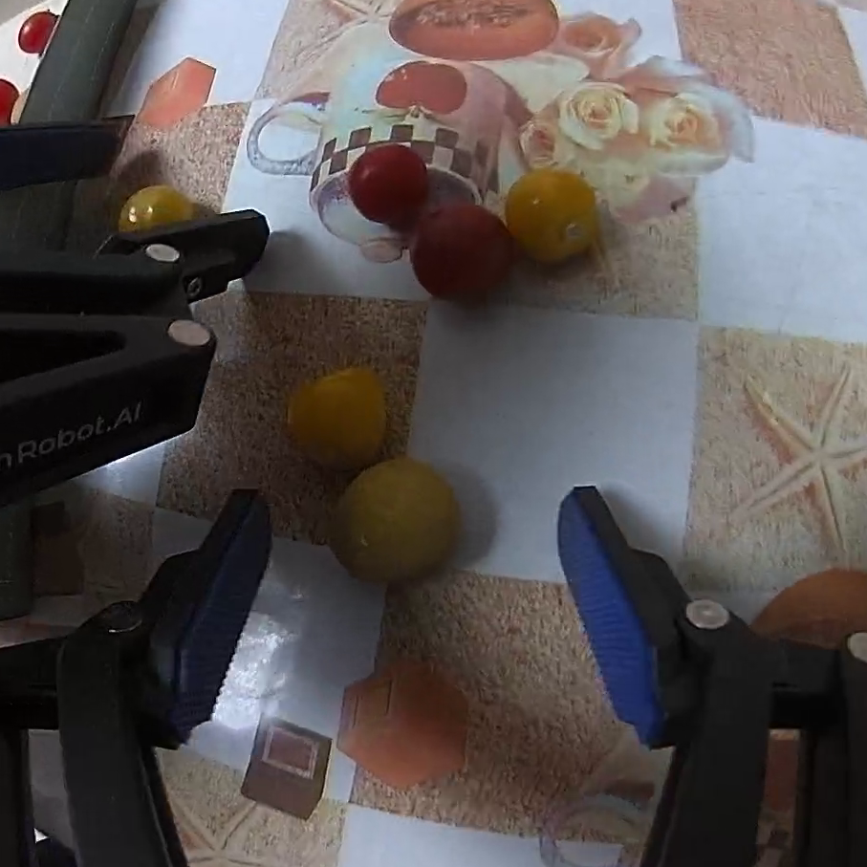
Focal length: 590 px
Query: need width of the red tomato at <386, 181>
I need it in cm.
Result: Side to side, the width of the red tomato at <386, 181> is about 1.9 cm.
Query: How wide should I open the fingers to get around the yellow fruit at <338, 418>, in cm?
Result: Edge to edge, the yellow fruit at <338, 418> spans 2.2 cm.
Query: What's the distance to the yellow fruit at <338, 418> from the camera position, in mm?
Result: The yellow fruit at <338, 418> appears at a camera distance of 123 mm.
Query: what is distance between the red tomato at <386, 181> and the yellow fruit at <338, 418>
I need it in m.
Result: Between the red tomato at <386, 181> and the yellow fruit at <338, 418>, the distance is 0.057 m.
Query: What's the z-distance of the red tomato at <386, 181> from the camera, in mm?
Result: The red tomato at <386, 181> sits 136 mm from the camera.
